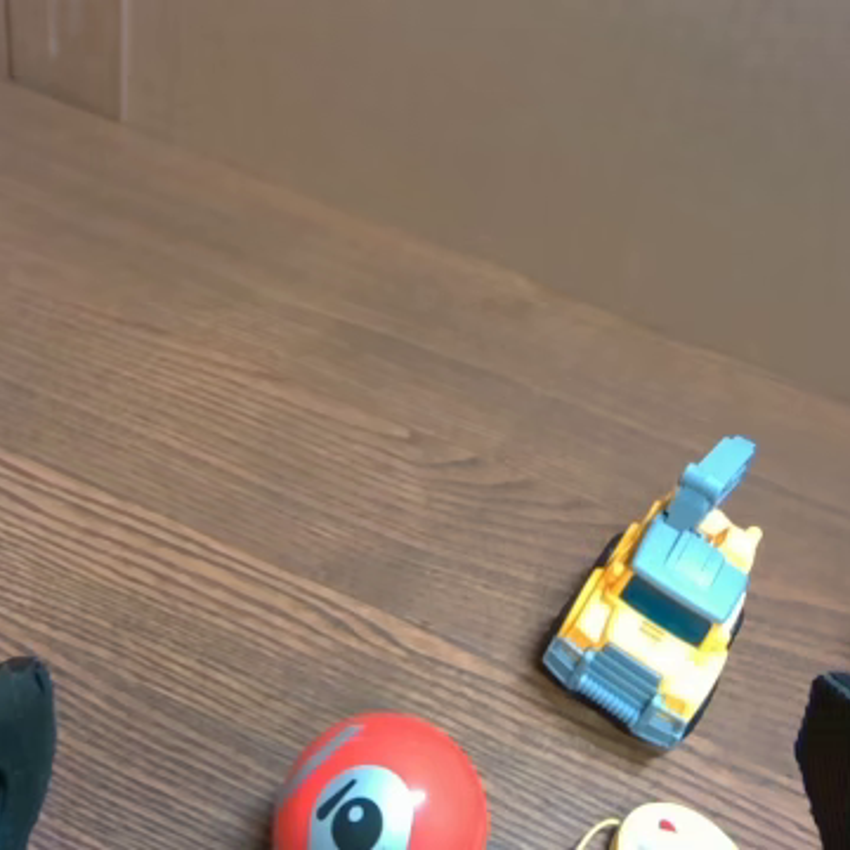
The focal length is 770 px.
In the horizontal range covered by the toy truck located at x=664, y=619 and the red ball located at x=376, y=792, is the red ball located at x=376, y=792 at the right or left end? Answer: left
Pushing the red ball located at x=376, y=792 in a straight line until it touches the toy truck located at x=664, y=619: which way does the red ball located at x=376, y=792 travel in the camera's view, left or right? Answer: right
